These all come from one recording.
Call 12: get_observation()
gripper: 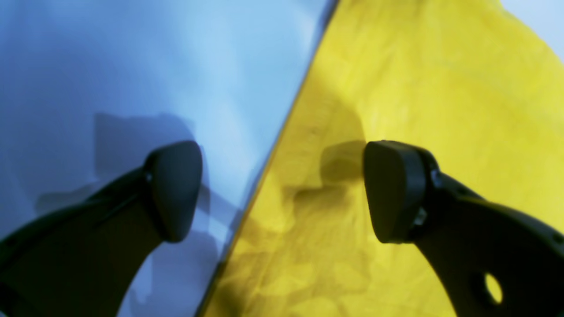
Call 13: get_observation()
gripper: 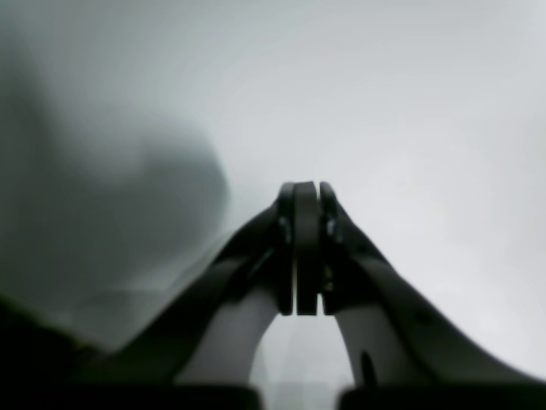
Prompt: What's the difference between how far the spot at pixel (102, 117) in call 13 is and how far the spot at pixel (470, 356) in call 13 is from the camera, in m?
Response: About 0.155 m

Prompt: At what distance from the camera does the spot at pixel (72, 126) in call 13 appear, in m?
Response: About 0.206 m

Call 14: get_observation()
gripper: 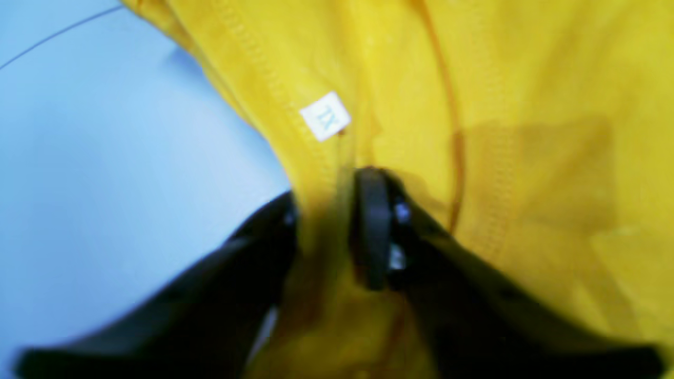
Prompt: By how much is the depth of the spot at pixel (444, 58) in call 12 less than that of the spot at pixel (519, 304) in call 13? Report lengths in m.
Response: 0.040 m

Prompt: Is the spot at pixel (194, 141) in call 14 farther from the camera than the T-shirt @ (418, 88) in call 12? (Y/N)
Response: Y

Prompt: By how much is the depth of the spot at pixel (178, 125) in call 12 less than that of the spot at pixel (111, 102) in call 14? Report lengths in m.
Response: 0.035 m

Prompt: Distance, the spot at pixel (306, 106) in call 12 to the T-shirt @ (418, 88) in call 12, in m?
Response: About 0.059 m

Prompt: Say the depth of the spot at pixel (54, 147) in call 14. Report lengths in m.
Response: About 0.171 m

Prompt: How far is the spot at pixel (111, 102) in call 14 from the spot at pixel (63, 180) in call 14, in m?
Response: About 0.064 m

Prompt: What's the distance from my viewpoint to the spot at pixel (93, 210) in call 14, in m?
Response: About 0.172 m

